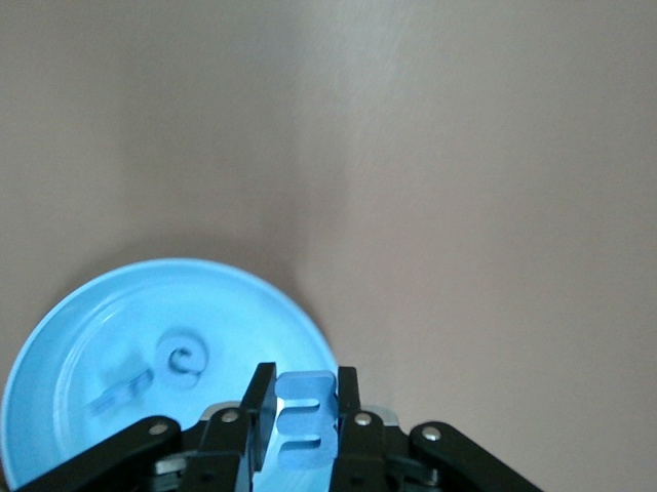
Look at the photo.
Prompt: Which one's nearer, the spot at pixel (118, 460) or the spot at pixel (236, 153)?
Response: The spot at pixel (118, 460) is the nearer one.

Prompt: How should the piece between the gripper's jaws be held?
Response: Gently, by its flat sides.

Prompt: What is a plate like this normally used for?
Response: Serving or holding food.

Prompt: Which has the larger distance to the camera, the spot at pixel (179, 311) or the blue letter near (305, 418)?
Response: That would be the spot at pixel (179, 311).

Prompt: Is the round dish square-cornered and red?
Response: No, it's round and blue.

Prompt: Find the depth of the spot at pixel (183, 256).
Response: Its depth is about 25.4 cm.

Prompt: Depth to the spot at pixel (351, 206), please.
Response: Looks like 26.1 cm.

